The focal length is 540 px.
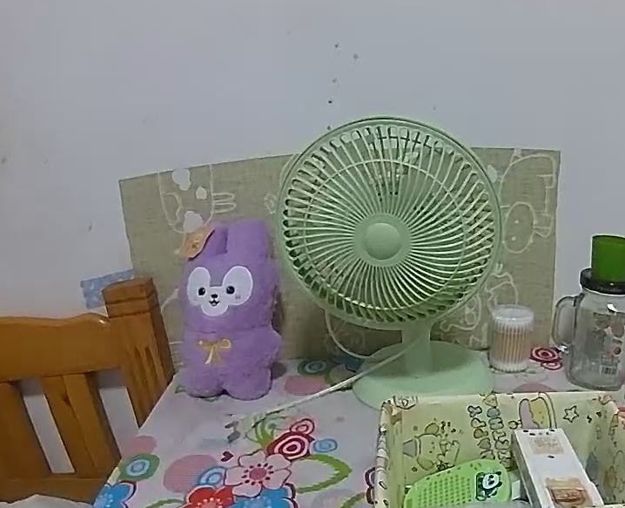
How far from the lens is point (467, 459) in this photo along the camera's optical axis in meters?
0.41

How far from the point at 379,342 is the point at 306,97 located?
0.35 m

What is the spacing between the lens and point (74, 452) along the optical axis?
0.80 meters

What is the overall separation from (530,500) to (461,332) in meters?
0.41

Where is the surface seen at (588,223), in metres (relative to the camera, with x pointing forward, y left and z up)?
(0.675, -0.373, 0.059)

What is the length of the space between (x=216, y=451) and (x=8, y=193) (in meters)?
0.53

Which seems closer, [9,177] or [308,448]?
[308,448]

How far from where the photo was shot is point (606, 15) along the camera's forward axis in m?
0.61

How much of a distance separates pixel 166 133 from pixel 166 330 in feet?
0.92

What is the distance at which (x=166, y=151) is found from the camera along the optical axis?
70.7 centimetres

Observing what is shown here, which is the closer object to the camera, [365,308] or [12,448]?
[365,308]

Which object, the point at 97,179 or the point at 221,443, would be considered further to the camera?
the point at 97,179

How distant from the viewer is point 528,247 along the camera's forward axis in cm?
69.4

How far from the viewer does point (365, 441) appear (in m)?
0.53

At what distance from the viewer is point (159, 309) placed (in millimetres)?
758

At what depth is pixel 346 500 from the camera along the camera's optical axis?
1.449ft

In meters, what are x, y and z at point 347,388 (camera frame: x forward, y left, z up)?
(0.652, -0.043, -0.167)

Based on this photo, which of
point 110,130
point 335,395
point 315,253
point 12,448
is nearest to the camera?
point 315,253

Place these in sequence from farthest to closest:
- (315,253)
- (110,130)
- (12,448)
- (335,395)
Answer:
(12,448) → (110,130) → (335,395) → (315,253)

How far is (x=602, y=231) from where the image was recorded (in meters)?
0.68

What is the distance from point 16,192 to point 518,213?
728 millimetres

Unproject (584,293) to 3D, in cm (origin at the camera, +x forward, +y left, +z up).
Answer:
(57.7, -31.9, -3.4)

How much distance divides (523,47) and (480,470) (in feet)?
1.76
